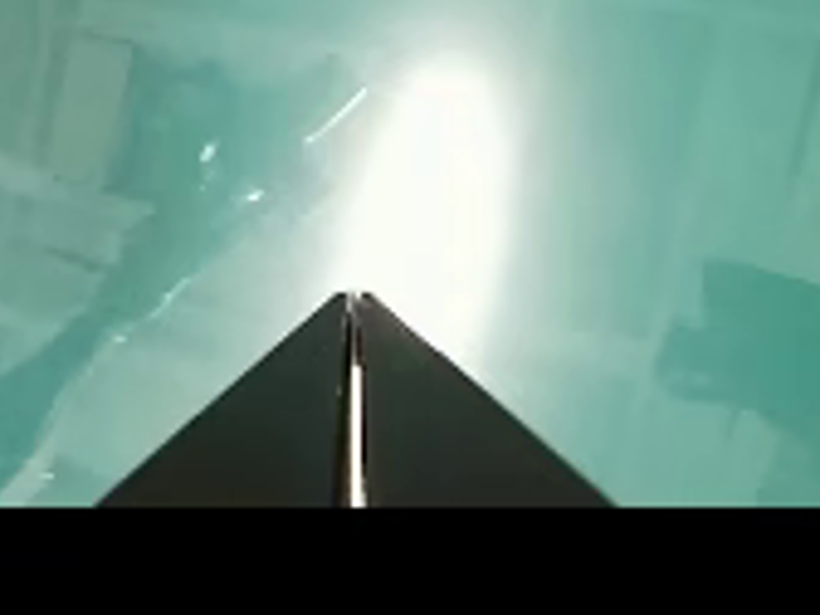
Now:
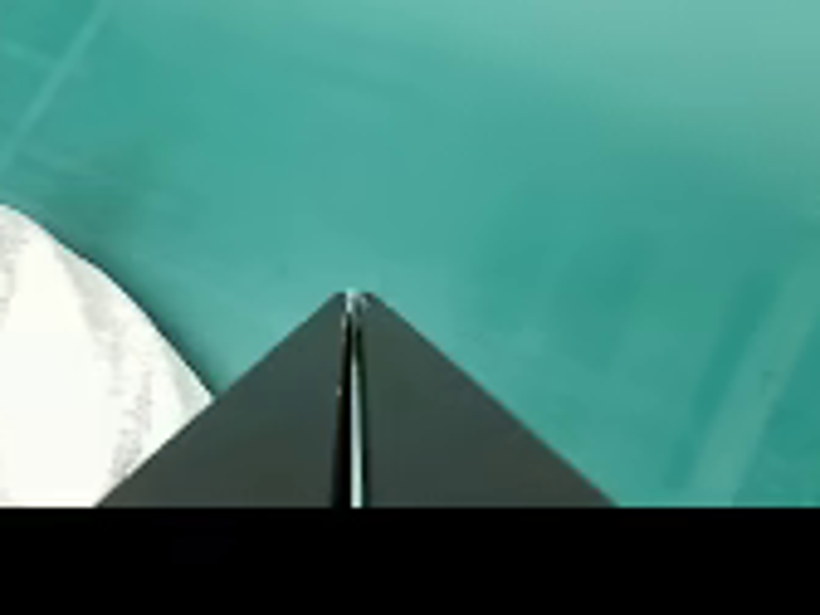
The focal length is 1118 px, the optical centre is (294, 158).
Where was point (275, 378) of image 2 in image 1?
on the gripper
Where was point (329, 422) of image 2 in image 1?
on the gripper
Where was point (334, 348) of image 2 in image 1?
on the gripper
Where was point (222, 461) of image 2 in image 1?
on the gripper
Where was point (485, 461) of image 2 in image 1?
on the gripper
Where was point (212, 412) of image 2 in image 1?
on the gripper
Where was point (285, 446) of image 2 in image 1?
on the gripper
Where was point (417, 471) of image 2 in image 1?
on the gripper
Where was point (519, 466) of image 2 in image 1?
on the gripper
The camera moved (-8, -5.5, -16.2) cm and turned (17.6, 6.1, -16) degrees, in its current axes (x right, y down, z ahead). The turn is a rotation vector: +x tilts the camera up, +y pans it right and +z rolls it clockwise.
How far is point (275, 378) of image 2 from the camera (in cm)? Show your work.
Same point in image 1: it moves with the camera, so can't triangulate
Depth by eye ≈ 13.4 cm
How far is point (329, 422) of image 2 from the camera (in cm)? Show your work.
Same point in image 1: it moves with the camera, so can't triangulate
Depth by eye ≈ 13.2 cm
